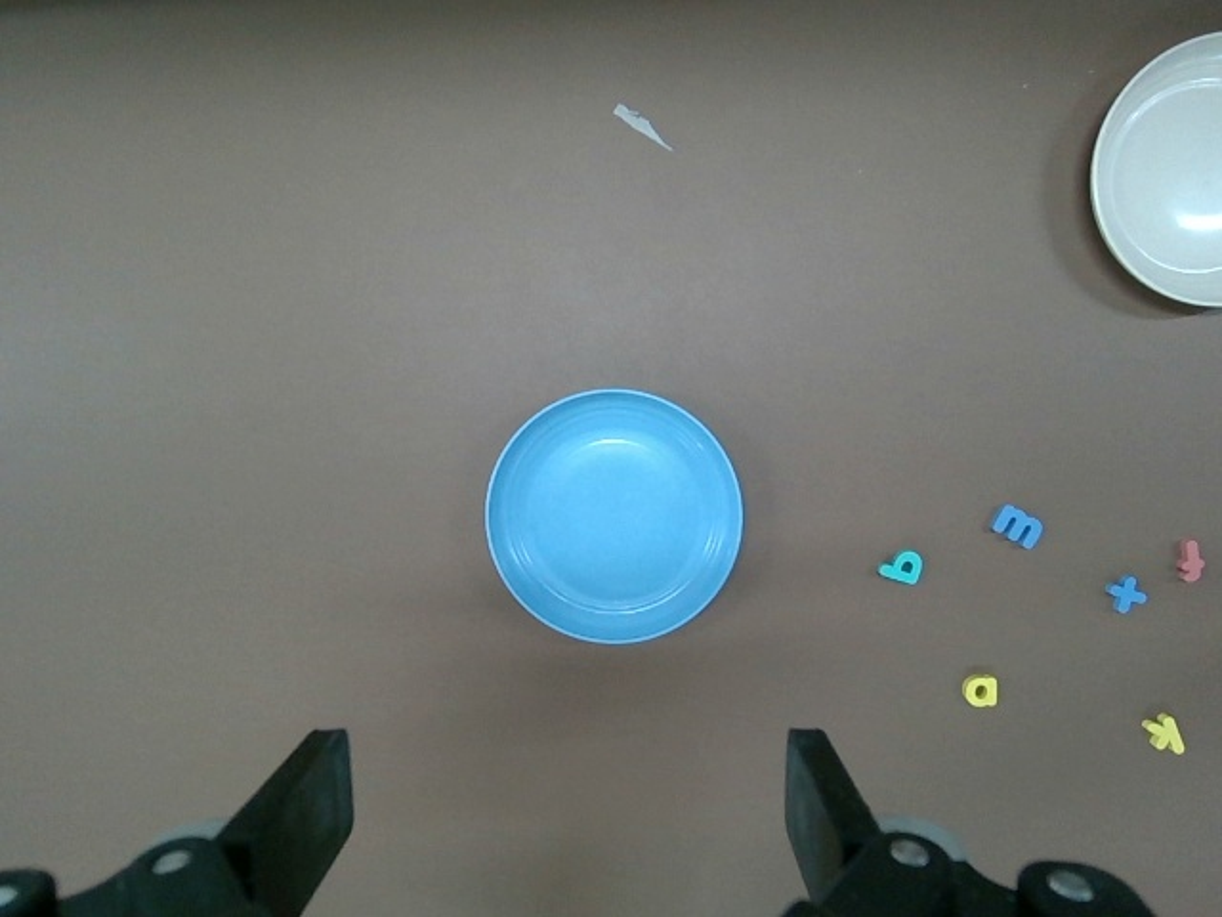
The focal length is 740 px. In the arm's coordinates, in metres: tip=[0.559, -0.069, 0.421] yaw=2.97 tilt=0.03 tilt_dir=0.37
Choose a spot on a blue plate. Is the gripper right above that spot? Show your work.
Blue plate: pixel (613, 514)
Where the gripper would land: (620, 489)
Offset right in the image ≈ -0.005 m
Offset up in the image ≈ -0.021 m
Image right, in the arm's axes = (cos(yaw), sin(yaw)) = (cos(2.97), sin(2.97)) = (-0.985, 0.171)
Image up, in the arm's axes = (-sin(yaw), cos(yaw)) = (-0.171, -0.985)
Move = offset right × image right + offset up × image up = -0.005 × (-0.985, 0.171) + (-0.021) × (-0.171, -0.985) = (0.009, 0.020) m
Target = tip + move = (0.559, -0.069) + (0.009, 0.020) = (0.568, -0.049) m
Distance to move = √(0.009² + 0.020²) = 0.022 m
Lined up (within 0.02 m)? 0.022 ≥ 0.02, so no
